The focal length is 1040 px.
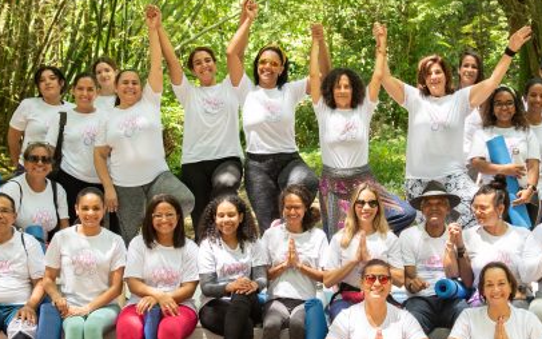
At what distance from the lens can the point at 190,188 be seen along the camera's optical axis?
4.62m

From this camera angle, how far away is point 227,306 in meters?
4.00

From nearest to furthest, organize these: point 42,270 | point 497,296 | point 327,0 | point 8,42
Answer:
1. point 497,296
2. point 42,270
3. point 8,42
4. point 327,0

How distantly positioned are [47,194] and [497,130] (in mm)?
1959

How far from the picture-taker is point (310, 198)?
4.19 meters

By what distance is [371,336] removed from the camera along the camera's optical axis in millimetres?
3548

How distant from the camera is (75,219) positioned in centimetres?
472

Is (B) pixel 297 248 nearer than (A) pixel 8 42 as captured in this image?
Yes

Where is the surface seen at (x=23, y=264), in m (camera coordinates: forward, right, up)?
(4.10, -0.94, -0.37)

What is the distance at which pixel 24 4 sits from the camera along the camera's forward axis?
782 centimetres

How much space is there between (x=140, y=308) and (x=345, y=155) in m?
1.08

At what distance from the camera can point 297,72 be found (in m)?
16.3

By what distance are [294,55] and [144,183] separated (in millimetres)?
10995

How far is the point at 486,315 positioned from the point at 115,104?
6.73 feet

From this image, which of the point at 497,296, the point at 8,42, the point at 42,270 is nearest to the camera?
the point at 497,296

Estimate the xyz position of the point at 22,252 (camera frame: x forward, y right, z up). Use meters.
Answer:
(4.12, -0.95, -0.32)

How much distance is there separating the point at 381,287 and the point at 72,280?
1250mm

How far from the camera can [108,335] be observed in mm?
4074

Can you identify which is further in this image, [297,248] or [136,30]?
[136,30]

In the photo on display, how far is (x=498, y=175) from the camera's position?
14.7 ft

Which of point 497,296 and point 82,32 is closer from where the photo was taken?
point 497,296

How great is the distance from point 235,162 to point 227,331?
93cm

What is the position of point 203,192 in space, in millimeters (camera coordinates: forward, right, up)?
(4603, -292, -102)
